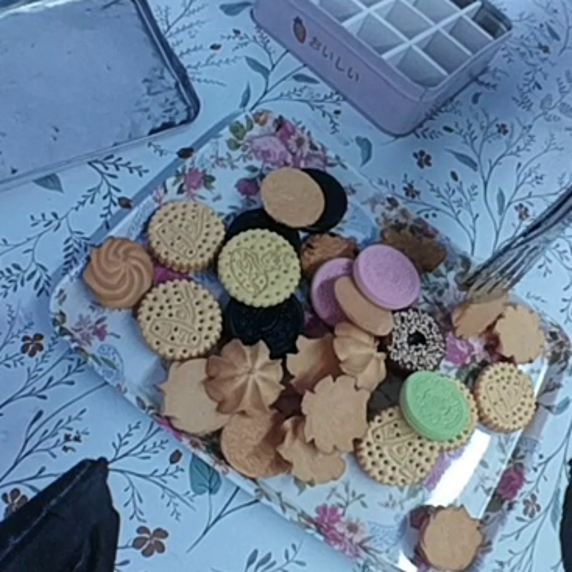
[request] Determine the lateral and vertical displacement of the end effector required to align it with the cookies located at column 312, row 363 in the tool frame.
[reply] 15 mm left, then 104 mm down
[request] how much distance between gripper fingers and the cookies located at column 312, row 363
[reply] 196 mm
